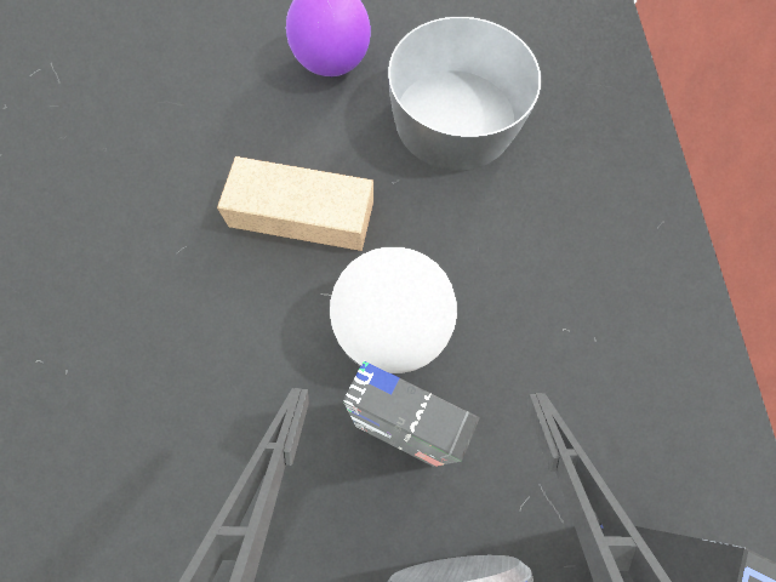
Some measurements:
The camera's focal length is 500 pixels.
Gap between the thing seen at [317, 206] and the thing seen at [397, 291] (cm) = 2.0
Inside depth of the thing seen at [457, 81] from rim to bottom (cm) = 4.0
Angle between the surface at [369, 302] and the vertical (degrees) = 66
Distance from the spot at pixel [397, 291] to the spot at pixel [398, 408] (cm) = 6.7
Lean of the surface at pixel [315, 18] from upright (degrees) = 55
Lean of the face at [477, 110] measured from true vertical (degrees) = 90
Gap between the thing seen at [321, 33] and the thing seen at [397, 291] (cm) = 14.4
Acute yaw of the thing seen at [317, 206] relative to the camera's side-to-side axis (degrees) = 11
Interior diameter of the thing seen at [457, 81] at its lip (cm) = 9.2
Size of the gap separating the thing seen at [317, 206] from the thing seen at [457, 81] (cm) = 4.0
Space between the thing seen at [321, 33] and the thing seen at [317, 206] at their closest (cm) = 7.9
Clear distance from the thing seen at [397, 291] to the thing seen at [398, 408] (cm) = 1.1
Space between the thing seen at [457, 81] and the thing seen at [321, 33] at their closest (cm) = 2.6
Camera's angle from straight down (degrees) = 20
